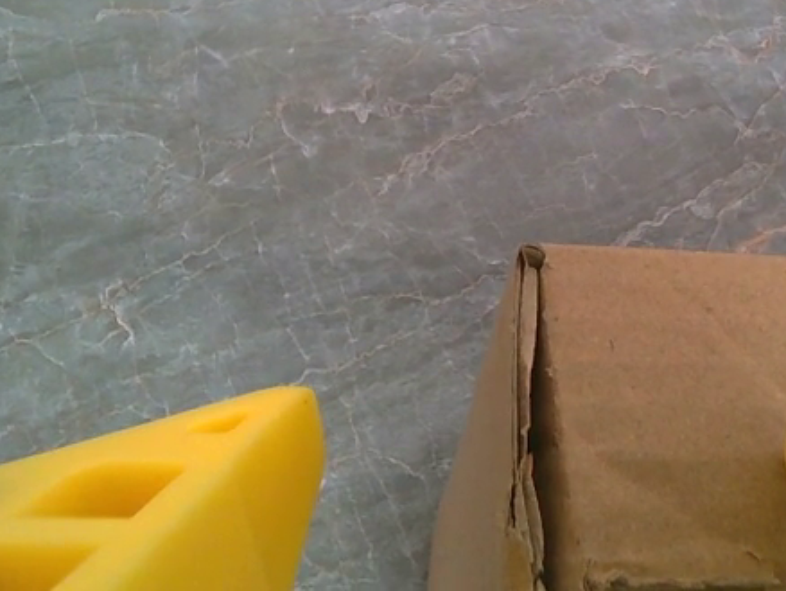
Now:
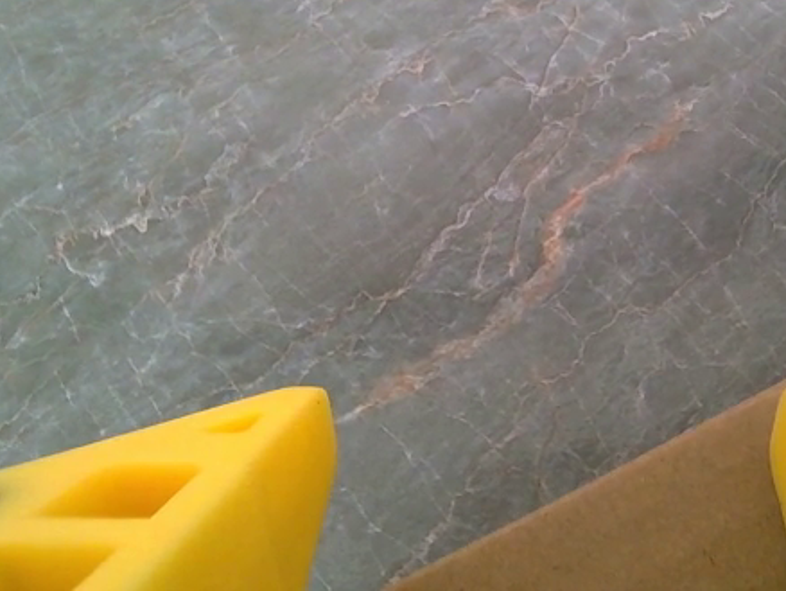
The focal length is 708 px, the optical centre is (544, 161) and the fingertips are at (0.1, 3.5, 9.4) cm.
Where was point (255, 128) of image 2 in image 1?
[486, 67]
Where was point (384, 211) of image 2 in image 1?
[591, 185]
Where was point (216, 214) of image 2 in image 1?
[434, 131]
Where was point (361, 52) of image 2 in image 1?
[595, 37]
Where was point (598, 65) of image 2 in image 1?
out of view
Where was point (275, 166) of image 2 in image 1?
[498, 108]
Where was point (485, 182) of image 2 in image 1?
[685, 193]
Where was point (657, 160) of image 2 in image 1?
out of view
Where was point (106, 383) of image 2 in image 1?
[299, 251]
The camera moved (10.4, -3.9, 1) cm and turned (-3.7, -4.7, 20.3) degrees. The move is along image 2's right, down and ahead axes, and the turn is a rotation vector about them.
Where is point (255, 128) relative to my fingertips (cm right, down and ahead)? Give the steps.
Match in image 1: (486, 67)
Lens distortion: small
Without the rotation = (486, 67) rotated by (3.7, 4.7, -20.3) degrees = (506, 38)
Shift in x = 506 - 255 = 251 px
Pixels from centre = 506 - 544 = -38 px
Depth = (focal length × move right - pixels from centre × move ahead) / shift = (708 × 10.4 - (-38) × 1) / 251 = (7363.2 - (-38)) / 251 = 7401.2 / 251 = 29.5 cm
Right of the camera = (x - centre x) × depth / focal length = (255 - 544) × 29.5 / 708 = -12.0 cm
Down from the camera = (y - centre y) × depth / focal length = (128 - 161) × 29.5 / 708 = -1.4 cm
Offset = (right, down, depth) - fingertips = (-12.0, -1.4, 29.5) - (0.1, 3.5, 9.4) = (-12.1, -4.9, 20.1) cm
Between the fingers? no
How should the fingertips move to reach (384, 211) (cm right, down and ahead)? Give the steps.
Match in image 1: (591, 185)
Lens distortion: small
Without the rotation = (591, 185) rotated by (3.7, 4.7, -20.3) degrees = (646, 112)
Shift in x = 646 - 384 = 262 px
Pixels from centre = 646 - 544 = 102 px
Depth = (focal length × move right - pixels from centre × move ahead) / shift = (708 × 10.4 - 102 × 1) / 262 = (7363.2 - 102) / 262 = 7261.2 / 262 = 27.7 cm
Right of the camera = (x - centre x) × depth / focal length = (384 - 544) × 27.7 / 708 = -6.3 cm
Down from the camera = (y - centre y) × depth / focal length = (211 - 161) × 27.7 / 708 = 2.0 cm
Offset = (right, down, depth) - fingertips = (-6.3, 2.0, 27.7) - (0.1, 3.5, 9.4) = (-6.4, -1.5, 18.3) cm
Between the fingers? no
